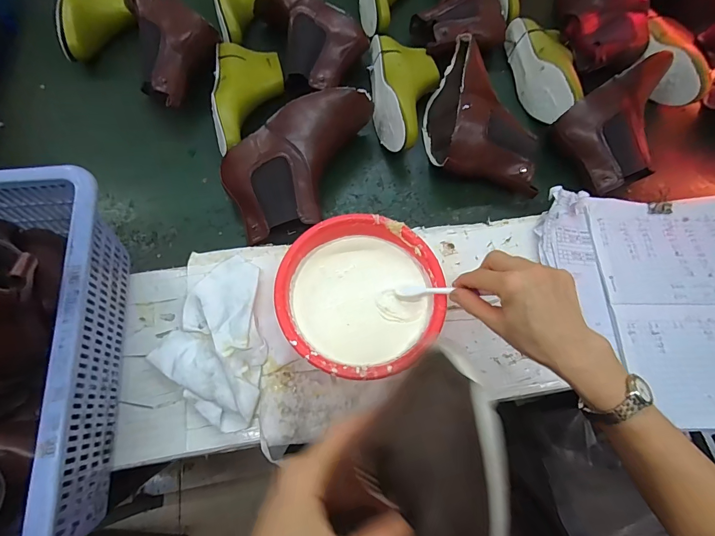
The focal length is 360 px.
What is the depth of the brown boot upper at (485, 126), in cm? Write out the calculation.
Edge pixels: (451, 59), (535, 195)
Physical size ~ 26.1 cm
Size in the image = sqrt((535 - 451)**2 + (195 - 59)**2) = 160 px
Distance = focal length * physical size / size in the image = 360 * 26.1 / 160 = 58.7 cm
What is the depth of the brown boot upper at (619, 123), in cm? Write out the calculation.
Edge pixels: (552, 135), (672, 55)
Physical size ~ 22.6 cm
Size in the image = sqrt((672 - 552)**2 + (135 - 55)**2) = 144 px
Distance = focal length * physical size / size in the image = 360 * 22.6 / 144 = 56.5 cm
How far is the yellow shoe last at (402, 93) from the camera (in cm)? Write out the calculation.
Edge pixels: (406, 46), (395, 152)
Physical size ~ 18.3 cm
Size in the image = sqrt((406 - 395)**2 + (152 - 46)**2) = 107 px
Distance = focal length * physical size / size in the image = 360 * 18.3 / 107 = 61.6 cm
